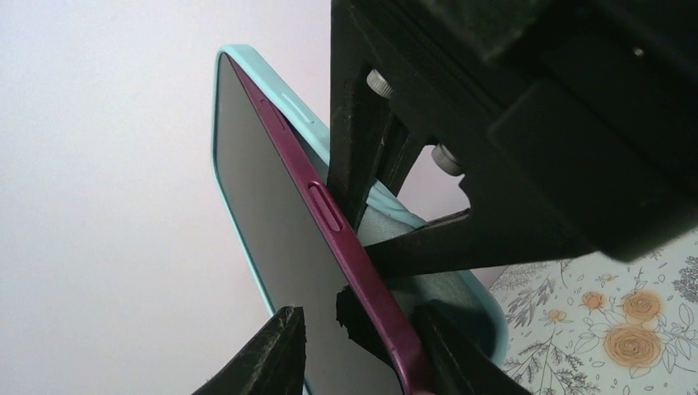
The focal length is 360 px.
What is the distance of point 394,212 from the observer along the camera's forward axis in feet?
0.326

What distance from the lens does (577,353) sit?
32.1cm

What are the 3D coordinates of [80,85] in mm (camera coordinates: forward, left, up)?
(282, 216, 89)

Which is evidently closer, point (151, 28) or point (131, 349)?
point (151, 28)

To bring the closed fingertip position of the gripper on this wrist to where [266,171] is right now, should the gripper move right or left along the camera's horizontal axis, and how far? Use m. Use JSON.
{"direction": "left", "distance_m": 0.031}

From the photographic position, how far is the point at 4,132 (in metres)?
0.270

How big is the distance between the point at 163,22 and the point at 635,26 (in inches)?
13.79

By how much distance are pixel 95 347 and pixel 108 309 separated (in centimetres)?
3.5

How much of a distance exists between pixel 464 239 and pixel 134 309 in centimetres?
33.8

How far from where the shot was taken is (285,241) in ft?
0.406

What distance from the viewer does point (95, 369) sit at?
30.7 centimetres

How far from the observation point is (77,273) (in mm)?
293

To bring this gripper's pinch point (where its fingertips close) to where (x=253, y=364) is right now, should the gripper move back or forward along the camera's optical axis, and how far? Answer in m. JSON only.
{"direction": "back", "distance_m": 0.034}

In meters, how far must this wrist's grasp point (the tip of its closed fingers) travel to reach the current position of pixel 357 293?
0.017

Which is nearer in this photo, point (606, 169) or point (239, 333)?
point (606, 169)

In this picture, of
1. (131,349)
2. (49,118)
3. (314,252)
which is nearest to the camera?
(314,252)

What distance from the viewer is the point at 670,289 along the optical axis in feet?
1.018

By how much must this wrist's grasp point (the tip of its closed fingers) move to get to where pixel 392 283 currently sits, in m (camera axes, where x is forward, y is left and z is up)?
(0.002, -0.009, 0.011)

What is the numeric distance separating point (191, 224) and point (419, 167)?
0.243 meters

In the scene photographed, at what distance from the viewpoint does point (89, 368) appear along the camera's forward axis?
305mm

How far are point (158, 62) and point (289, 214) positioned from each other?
26.1 centimetres

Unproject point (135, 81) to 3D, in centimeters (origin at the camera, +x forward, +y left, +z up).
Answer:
(29.4, 17.9, 9.5)

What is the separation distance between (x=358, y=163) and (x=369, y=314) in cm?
3.7

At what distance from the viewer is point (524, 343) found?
360 mm

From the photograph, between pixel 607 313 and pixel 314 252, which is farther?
pixel 607 313

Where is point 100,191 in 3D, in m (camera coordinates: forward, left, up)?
(0.293, 0.207, 0.004)

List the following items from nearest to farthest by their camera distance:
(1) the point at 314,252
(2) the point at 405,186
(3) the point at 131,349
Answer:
1. (1) the point at 314,252
2. (3) the point at 131,349
3. (2) the point at 405,186
